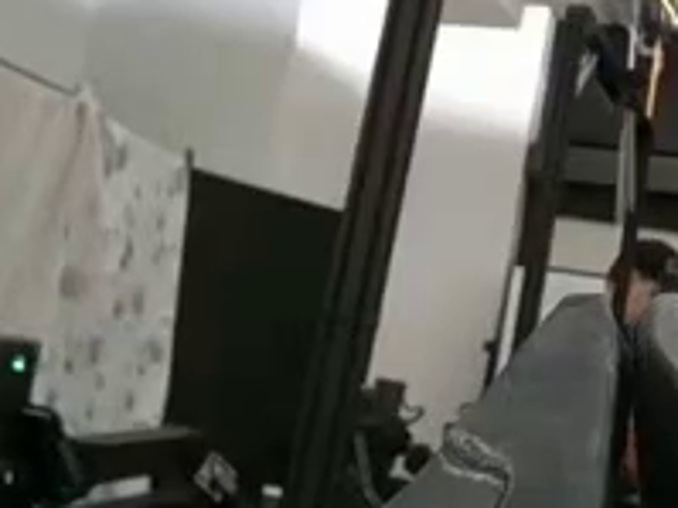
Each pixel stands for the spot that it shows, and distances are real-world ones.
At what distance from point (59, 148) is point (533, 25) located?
2.910 metres

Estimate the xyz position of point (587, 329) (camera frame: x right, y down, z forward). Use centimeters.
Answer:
(2.1, 0.6, 9.2)

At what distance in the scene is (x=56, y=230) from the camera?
3.796 ft

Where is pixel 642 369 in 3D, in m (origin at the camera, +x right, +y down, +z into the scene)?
(0.025, 0.010, 0.091)

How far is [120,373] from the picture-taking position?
1216 mm

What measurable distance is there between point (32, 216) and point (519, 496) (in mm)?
1109

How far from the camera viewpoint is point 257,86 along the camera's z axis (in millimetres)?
3408

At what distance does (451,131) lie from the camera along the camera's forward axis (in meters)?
3.691

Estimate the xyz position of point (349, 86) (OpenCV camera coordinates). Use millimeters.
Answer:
(42, -542, 3612)

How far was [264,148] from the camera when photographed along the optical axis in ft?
11.032

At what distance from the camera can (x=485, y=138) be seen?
3.720 m

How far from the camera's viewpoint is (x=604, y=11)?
3.590 m

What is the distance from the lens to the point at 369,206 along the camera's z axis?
2.656ft

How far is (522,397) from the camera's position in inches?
3.16
